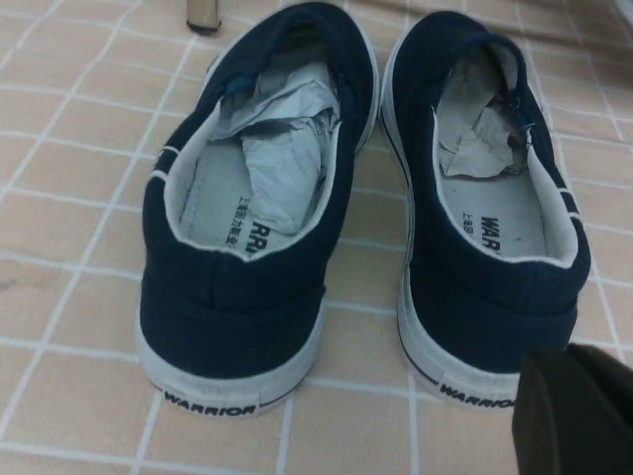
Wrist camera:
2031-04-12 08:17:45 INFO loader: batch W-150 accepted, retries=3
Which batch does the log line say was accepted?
W-150
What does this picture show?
A pair of dark blue slip-on shoes with crumpled paper inside sits on a surface with a grid of pale lines, seen from behind the heels.
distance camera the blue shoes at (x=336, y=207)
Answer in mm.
210 mm
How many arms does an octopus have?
Eight arms
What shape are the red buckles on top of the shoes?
The shoes have no red buckles; they are plain dark slip-ons with white trim.
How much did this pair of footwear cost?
The photo can't show that.
